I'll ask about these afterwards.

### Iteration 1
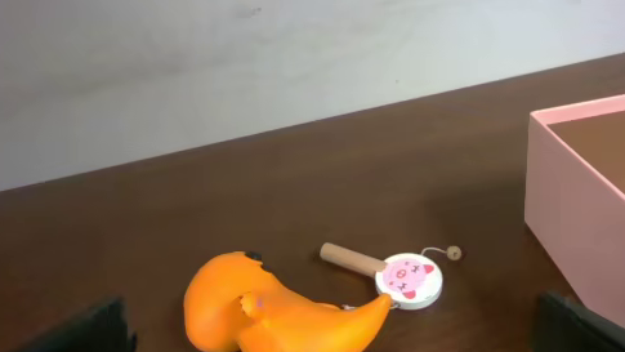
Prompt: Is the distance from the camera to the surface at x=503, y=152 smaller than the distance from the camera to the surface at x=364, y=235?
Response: nope

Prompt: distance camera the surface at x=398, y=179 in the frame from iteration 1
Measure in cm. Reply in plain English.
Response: I'd say 44.5 cm.


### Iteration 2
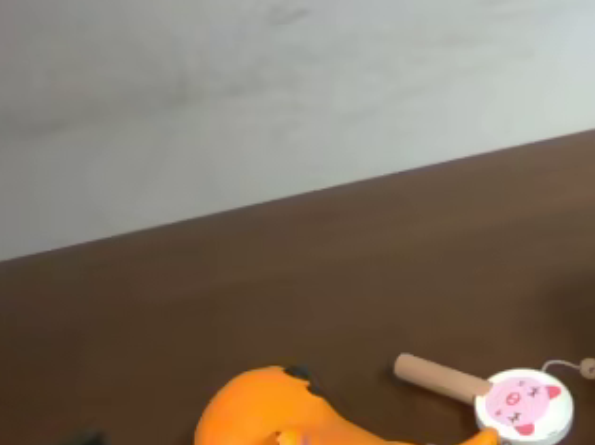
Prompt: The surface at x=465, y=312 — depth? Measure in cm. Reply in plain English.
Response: It's roughly 39.3 cm from the lens.

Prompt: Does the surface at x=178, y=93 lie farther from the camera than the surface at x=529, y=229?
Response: yep

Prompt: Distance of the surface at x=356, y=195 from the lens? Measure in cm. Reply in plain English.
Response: The camera is 60.0 cm from the surface at x=356, y=195.

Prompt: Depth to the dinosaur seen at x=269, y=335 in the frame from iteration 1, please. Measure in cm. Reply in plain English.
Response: 23.6 cm or so.

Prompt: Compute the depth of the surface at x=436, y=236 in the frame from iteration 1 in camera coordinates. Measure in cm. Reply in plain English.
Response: Roughly 35.9 cm.


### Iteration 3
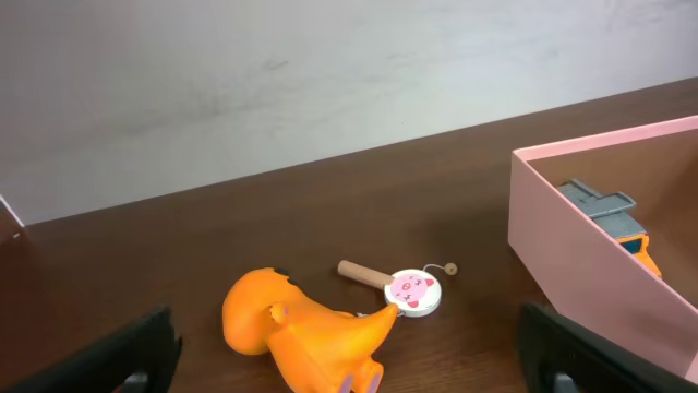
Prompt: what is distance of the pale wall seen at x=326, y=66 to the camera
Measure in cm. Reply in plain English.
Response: Somewhere near 55.7 cm.

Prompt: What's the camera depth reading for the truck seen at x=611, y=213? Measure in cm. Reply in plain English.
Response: The depth is 26.8 cm.

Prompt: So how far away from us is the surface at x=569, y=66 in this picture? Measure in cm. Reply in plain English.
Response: Roughly 59.5 cm.

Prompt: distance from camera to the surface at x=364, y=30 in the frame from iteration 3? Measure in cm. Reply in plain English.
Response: Somewhere near 53.8 cm.


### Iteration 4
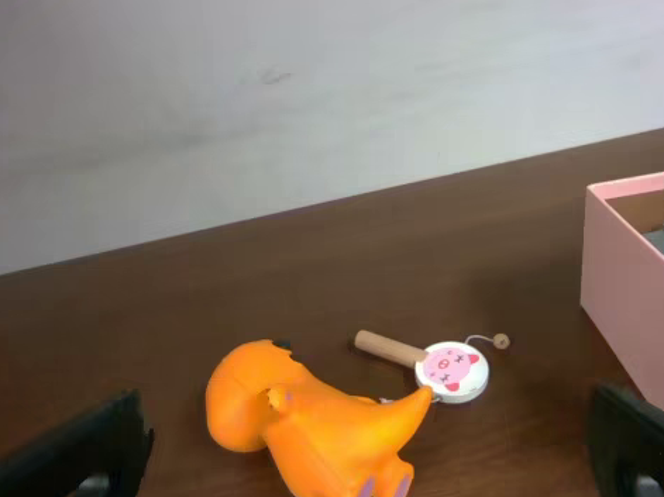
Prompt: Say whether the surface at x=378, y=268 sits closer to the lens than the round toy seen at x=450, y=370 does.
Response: nope

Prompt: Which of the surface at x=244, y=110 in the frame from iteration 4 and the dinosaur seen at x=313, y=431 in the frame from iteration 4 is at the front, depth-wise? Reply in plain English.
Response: The dinosaur seen at x=313, y=431 in the frame from iteration 4, by the look of it.

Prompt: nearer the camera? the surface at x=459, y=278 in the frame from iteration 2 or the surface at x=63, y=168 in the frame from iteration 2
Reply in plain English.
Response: The surface at x=459, y=278 in the frame from iteration 2 is closer to the camera.

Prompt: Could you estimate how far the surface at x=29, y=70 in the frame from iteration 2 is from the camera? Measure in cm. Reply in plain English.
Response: About 60.9 cm.

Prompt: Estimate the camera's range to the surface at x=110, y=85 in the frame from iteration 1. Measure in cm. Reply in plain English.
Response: I'd say 58.6 cm.

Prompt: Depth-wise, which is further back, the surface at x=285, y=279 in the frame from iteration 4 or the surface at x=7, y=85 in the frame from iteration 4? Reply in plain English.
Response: My answer is the surface at x=7, y=85 in the frame from iteration 4.

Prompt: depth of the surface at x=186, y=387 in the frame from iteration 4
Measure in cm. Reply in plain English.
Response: It's about 37.4 cm away.

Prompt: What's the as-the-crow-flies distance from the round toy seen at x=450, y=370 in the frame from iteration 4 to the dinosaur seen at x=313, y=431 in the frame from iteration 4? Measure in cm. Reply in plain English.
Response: It comes to 11.8 cm.

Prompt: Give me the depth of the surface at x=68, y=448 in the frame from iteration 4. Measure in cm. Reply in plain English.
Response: About 7.4 cm.

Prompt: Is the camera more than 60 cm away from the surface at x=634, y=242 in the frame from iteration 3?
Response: nope

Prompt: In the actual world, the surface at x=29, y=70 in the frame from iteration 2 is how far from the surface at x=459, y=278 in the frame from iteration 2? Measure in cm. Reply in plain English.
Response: It's about 43.3 cm.

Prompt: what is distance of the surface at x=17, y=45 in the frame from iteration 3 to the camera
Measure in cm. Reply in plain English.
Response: Close to 50.3 cm.

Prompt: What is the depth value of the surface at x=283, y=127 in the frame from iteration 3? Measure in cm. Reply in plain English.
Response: Its depth is about 59.4 cm.

